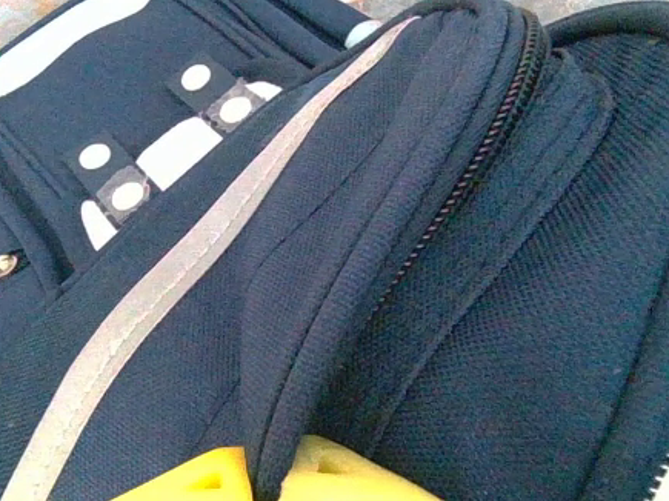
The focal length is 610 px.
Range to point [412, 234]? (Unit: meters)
0.089

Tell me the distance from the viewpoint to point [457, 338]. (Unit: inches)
3.7

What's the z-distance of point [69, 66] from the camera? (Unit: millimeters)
315

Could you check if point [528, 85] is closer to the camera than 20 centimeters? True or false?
true

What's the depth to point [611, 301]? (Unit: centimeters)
9.2

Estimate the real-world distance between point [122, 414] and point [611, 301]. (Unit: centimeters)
8.4

